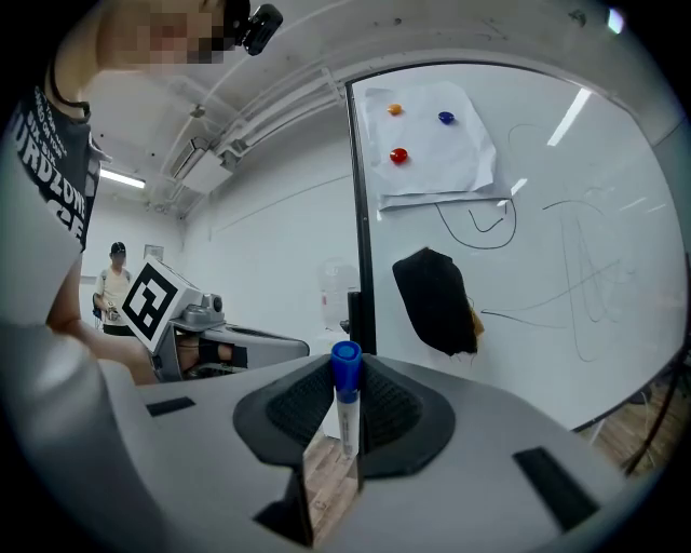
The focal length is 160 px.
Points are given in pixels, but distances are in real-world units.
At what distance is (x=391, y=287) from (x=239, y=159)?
118.26 inches

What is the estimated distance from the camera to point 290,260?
1471 millimetres

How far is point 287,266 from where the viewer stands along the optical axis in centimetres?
148.1

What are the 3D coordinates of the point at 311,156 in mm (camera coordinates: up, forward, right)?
(1279, 1505, -390)

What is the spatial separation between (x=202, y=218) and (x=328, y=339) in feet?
10.831

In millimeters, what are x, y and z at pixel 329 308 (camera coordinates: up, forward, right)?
(-224, 1078, -120)

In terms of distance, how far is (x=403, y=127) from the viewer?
0.234 meters

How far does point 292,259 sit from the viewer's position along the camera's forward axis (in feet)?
4.809

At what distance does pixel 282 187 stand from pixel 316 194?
52.0 cm

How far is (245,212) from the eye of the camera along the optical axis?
6.006 feet

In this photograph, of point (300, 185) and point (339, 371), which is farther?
point (300, 185)

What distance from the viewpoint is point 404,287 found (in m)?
0.191

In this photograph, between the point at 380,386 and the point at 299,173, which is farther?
the point at 299,173

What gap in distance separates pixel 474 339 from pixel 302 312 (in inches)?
53.75

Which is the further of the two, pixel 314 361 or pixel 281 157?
pixel 281 157

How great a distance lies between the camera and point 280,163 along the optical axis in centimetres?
167.3

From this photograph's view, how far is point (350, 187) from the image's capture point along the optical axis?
1311 millimetres

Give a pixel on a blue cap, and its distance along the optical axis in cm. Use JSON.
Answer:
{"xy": [346, 392], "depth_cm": 9.8}
